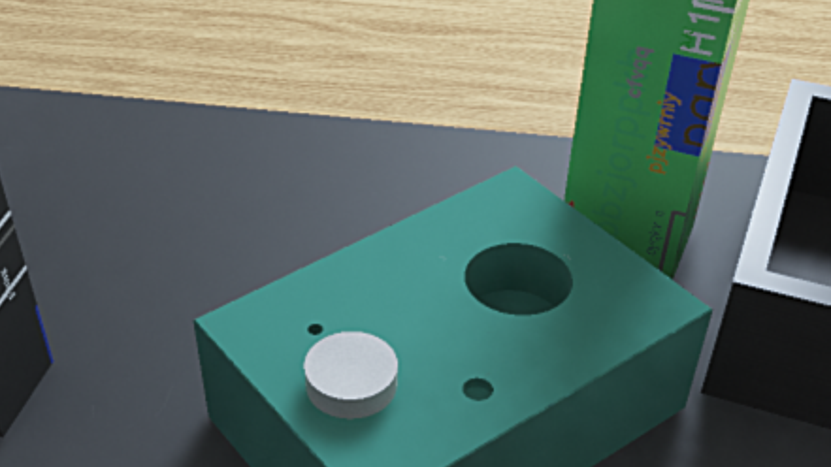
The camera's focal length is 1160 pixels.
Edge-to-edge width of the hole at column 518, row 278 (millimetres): 34
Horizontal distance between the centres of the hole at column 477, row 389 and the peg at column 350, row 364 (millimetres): 36
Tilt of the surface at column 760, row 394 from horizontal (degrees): 90
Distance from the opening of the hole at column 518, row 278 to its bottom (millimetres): 21
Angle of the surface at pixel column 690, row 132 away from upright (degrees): 0
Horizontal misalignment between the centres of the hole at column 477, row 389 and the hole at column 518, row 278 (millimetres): 50
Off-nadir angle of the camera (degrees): 50
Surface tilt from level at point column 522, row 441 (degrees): 90
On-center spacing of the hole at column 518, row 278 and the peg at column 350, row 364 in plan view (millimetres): 69
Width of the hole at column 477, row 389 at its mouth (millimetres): 9
